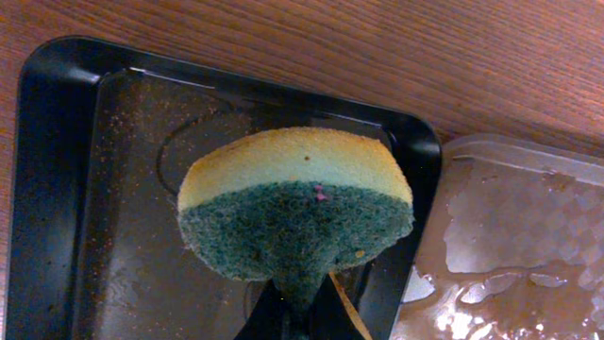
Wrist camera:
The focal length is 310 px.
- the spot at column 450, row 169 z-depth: 19 centimeters.
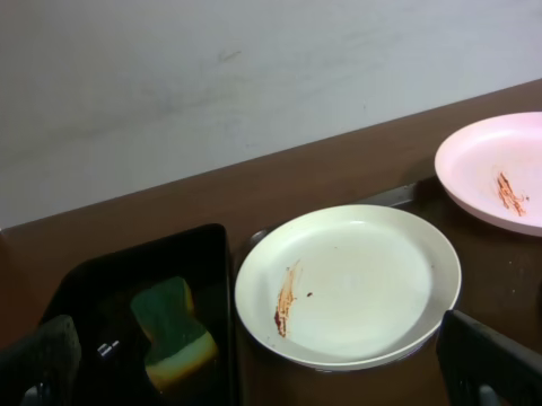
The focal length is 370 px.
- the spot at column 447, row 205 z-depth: 38 centimeters.
